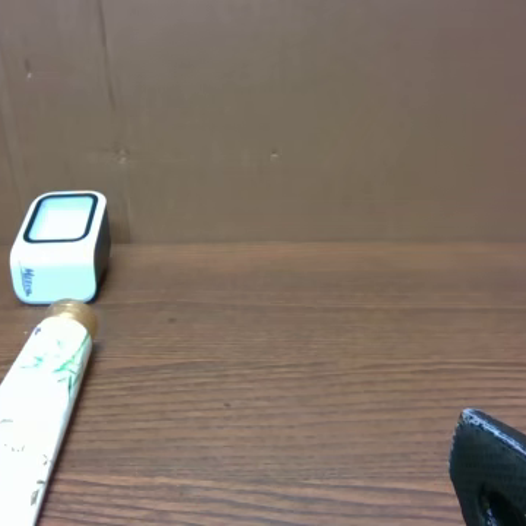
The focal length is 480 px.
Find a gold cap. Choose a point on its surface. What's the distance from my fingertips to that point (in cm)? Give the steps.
Where the fingertips would meet: pixel (218, 434), depth ≈ 9.5 cm
Gold cap: pixel (72, 309), depth ≈ 42.3 cm
Ahead = object depth − fingertip depth = 42.3 − 9.5 = 32.8 cm
Right of the fingertips ≈ -13.1 cm
Down from the fingertips ≈ 0.8 cm
Total distance = √(ahead² + right² + down²) = √(32.8² + (-13.1)² + 0.8²) = 35.3 cm
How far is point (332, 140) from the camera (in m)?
0.58
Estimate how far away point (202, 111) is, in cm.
57.8
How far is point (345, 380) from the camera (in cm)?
38.3
